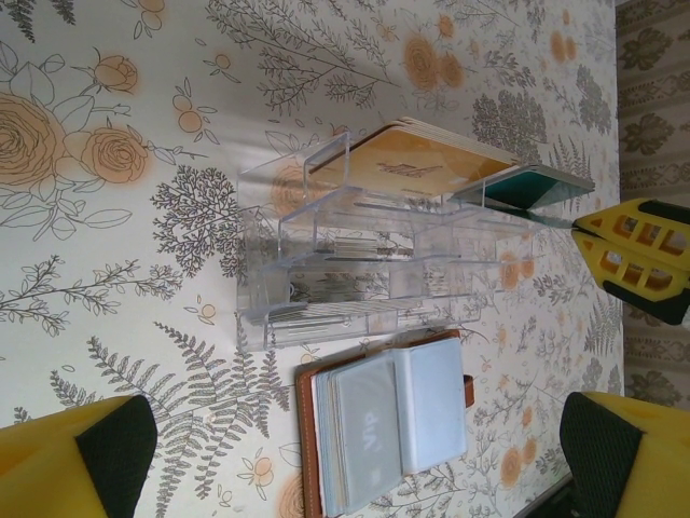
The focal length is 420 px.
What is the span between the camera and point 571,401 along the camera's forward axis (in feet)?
0.290

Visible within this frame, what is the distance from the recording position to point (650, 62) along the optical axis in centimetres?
68.5

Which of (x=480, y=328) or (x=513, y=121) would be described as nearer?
(x=480, y=328)

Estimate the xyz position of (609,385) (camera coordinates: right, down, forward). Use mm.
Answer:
(384, 185, 612)

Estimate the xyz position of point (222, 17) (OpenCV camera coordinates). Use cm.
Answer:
(-7.1, -13.7, 23.6)

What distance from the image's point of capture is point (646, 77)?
2.259 ft

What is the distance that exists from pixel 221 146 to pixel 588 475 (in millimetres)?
220

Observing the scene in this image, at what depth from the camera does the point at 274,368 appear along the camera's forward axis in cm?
25.4

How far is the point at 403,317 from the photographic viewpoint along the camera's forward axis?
1.076 ft

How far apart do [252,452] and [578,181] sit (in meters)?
0.254

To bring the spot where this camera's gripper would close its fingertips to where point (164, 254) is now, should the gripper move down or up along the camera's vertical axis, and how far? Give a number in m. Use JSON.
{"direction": "up", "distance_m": 0.037}

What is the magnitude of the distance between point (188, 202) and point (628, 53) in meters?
0.811

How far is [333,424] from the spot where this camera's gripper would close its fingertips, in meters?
0.190

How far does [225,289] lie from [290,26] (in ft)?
0.560

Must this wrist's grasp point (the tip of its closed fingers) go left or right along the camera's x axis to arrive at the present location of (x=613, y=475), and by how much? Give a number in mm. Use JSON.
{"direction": "right", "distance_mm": 46}

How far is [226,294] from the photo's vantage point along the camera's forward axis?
0.773 feet

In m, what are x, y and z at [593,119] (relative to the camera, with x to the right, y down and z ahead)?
(0.348, -0.199, 0.591)

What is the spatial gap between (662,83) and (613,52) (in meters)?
0.101

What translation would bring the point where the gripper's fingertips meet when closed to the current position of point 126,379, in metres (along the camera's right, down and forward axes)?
(-0.109, 0.024, 0.108)

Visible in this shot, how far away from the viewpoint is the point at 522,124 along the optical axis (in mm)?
456

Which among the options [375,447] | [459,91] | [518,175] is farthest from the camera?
[459,91]

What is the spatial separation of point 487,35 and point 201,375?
407 millimetres

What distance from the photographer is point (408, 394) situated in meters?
0.310

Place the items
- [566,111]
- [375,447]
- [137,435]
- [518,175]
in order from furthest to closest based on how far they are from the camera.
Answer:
[566,111] → [375,447] → [518,175] → [137,435]

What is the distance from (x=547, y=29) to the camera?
1.646ft

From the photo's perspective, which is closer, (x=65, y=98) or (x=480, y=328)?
(x=65, y=98)
